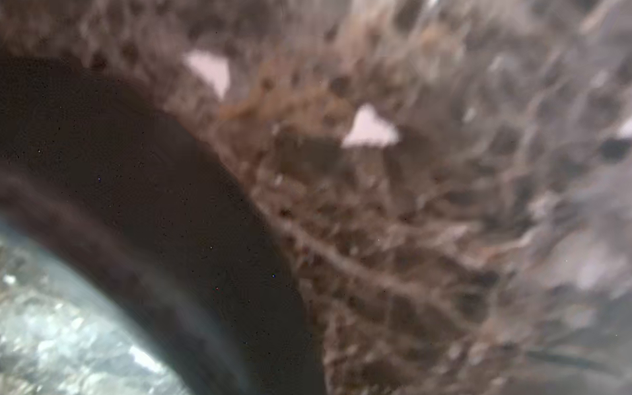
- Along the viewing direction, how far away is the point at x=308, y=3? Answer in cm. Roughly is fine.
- Around 7cm.
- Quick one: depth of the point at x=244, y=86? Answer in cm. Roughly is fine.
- That's 7cm.
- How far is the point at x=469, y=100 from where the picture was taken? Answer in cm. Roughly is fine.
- Close to 7cm.
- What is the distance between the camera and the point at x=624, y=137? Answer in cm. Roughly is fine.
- 7cm.
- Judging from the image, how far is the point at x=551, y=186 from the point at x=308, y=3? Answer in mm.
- They're about 46mm apart.
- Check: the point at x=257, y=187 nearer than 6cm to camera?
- no
